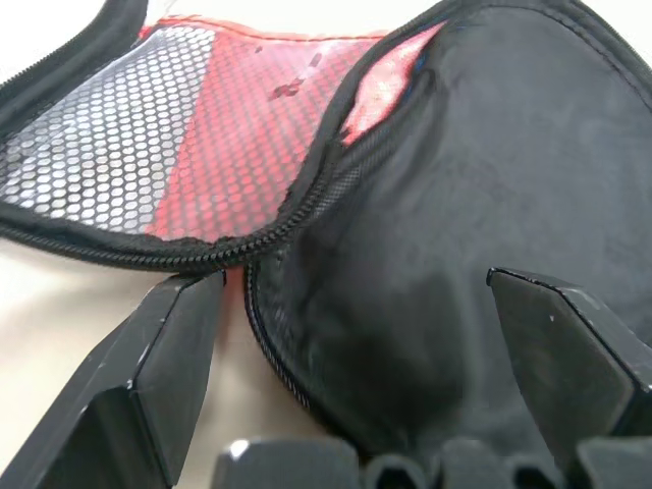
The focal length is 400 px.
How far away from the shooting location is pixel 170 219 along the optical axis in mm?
110

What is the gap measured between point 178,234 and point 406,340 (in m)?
0.068

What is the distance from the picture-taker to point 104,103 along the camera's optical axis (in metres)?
0.136

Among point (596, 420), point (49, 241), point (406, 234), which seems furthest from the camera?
point (406, 234)

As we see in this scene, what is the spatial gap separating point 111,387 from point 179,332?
0.016m

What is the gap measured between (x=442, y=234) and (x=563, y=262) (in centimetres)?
4.8

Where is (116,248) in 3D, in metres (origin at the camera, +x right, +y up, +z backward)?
(-0.047, 0.000, -0.091)

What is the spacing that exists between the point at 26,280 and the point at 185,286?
0.177 ft

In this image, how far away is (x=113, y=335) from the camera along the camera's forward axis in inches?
2.60

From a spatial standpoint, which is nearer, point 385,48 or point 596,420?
point 596,420

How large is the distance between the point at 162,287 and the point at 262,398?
40 mm

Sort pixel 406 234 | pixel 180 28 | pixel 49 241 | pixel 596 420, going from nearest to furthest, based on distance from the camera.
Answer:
pixel 596 420
pixel 49 241
pixel 406 234
pixel 180 28

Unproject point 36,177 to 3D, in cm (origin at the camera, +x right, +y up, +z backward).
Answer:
(-8.1, 2.0, -11.1)

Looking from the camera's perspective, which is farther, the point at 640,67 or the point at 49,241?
the point at 640,67

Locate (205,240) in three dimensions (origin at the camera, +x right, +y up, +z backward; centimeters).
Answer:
(-3.0, 0.2, -10.1)

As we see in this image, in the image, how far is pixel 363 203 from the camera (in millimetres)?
125

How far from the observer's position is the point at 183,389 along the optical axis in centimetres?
7.2

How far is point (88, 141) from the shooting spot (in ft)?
0.404

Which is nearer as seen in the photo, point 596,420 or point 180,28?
point 596,420

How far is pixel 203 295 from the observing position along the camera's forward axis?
0.084 metres

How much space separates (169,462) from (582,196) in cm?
16.6

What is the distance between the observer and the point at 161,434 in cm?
6.4

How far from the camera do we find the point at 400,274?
0.392 feet
